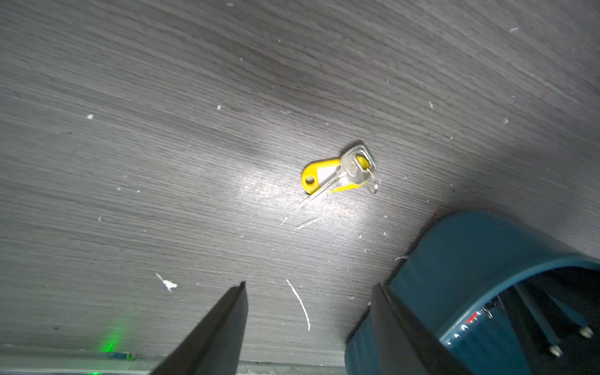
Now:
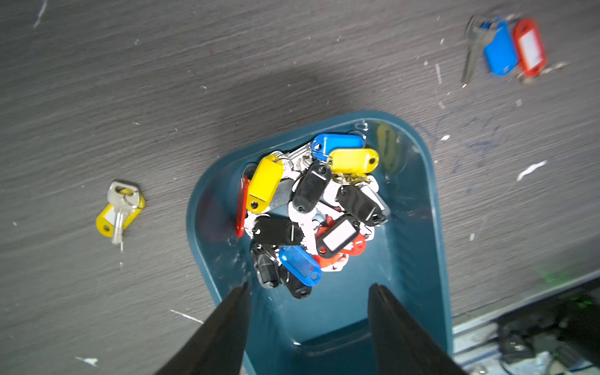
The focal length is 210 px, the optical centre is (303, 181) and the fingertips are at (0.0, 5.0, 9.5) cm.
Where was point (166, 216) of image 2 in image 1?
[365, 203]
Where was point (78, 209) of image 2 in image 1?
[298, 143]
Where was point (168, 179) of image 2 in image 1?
[399, 175]
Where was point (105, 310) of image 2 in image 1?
[228, 249]
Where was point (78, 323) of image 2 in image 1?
[190, 246]
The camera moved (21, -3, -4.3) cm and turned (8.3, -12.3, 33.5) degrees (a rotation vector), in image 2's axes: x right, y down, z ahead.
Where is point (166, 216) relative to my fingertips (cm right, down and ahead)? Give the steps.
Match in image 1: (365, 203)
Lens distortion: small
Without the rotation = (365, 203) rotated by (-8.3, 12.3, -33.5) degrees = (428, 180)
Disparity in x = 428 - 166 = 262 px
Pixels from centre = 428 - 303 = 125 px
Depth = (focal length × move right - pixels from centre × move ahead) / disparity = (210 × 21 - 125 × (-4.3)) / 262 = (4410 - (-537.5)) / 262 = 4947.5 / 262 = 18.9 cm
Right of the camera ≈ -12.4 cm
Down from the camera ≈ 2.9 cm
Offset = (right, down, depth) - fingertips = (-12.4, 2.9, 18.9) - (0.0, 5.0, 9.5) = (-12.4, -2.1, 9.4) cm
Between the fingers? no
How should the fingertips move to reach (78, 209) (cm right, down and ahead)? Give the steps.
Match in image 1: (298, 143)
Lens distortion: small
Without the rotation = (298, 143) rotated by (-8.3, 12.3, -33.5) degrees = (329, 168)
Disparity in x = 329 - 78 = 251 px
Pixels from centre = 329 - 303 = 26 px
Depth = (focal length × move right - pixels from centre × move ahead) / disparity = (210 × 21 - 26 × (-4.3)) / 251 = (4410 - (-111.8)) / 251 = 4521.8 / 251 = 18.0 cm
Right of the camera ≈ -19.4 cm
Down from the camera ≈ 2.3 cm
Offset = (right, down, depth) - fingertips = (-19.4, 2.3, 18.0) - (0.0, 5.0, 9.5) = (-19.4, -2.7, 8.5) cm
Between the fingers? no
